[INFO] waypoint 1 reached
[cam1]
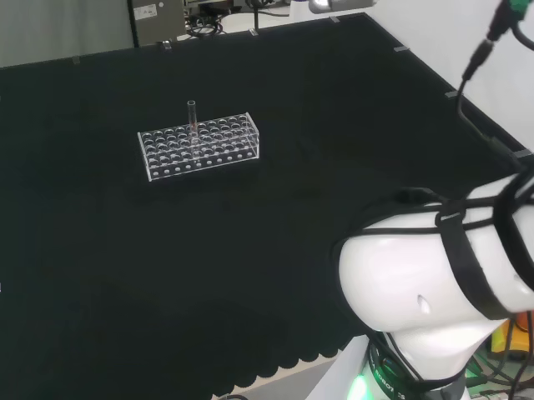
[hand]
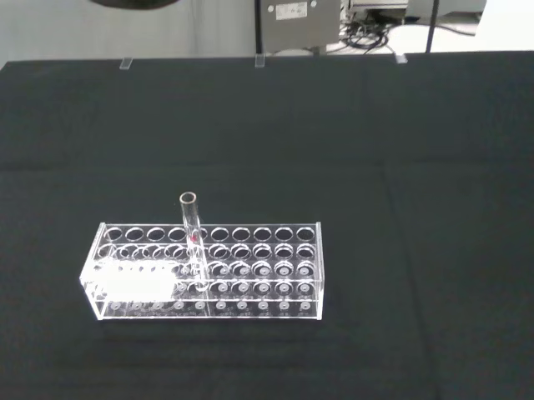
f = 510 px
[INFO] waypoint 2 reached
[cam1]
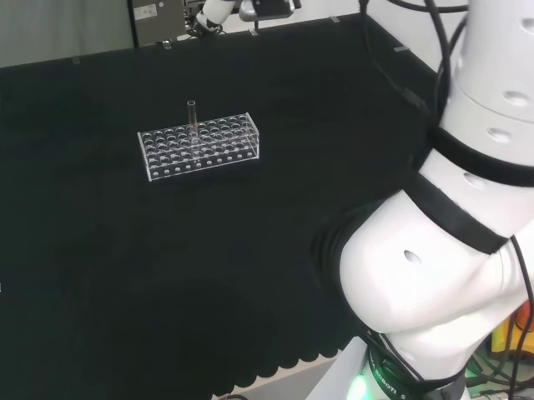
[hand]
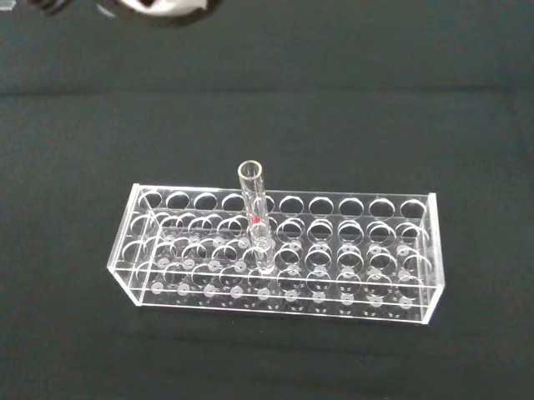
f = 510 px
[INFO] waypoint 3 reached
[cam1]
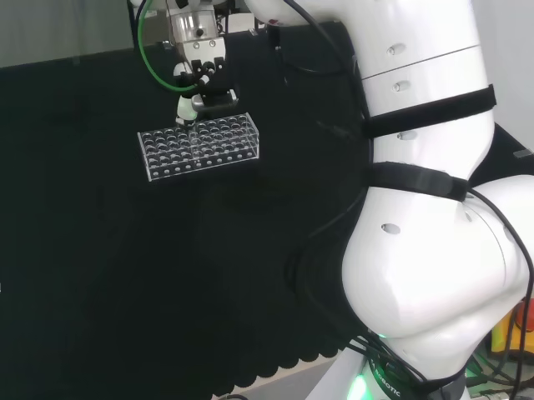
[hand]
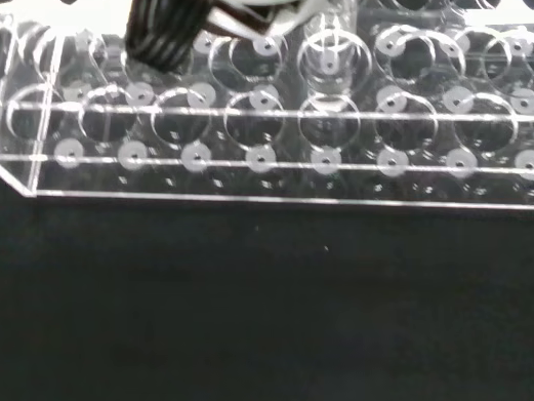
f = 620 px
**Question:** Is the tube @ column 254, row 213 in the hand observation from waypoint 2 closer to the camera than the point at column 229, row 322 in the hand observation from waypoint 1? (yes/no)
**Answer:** yes

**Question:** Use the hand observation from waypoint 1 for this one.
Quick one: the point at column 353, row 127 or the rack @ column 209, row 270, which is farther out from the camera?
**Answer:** point at column 353, row 127

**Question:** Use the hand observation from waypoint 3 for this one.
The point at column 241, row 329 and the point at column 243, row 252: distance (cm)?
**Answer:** 2.7

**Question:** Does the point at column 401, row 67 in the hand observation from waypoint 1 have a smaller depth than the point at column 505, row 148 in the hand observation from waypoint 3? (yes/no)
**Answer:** no

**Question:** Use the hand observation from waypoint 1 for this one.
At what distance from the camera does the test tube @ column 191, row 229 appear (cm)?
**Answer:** 51.6

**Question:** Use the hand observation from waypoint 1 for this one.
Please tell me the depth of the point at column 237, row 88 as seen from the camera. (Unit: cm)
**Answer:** 92.7

